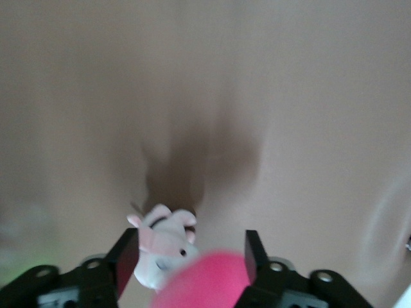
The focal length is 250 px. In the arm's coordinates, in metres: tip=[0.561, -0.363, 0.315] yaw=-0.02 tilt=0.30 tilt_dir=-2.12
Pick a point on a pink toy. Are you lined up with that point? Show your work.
Pink toy: pixel (205, 282)
Where the gripper would land: (226, 137)
Offset right in the image ≈ 0.000 m
Offset up in the image ≈ -0.083 m
Image right, in the arm's axes = (cos(yaw), sin(yaw)) = (cos(-0.02), sin(-0.02)) = (1.000, -0.020)
Image up, in the arm's axes = (-sin(yaw), cos(yaw)) = (0.020, 1.000)
Move = offset right × image right + offset up × image up = 0.000 × (1.000, -0.020) + (-0.083) × (0.020, 1.000) = (-0.002, -0.083) m
New position = tip + move = (0.561, -0.363) + (-0.002, -0.083) = (0.559, -0.446) m
Distance to move = √((-0.002)² + (-0.083)²) = 0.083 m
Lined up (within 0.02 m)? 0.083 ≥ 0.02, so no
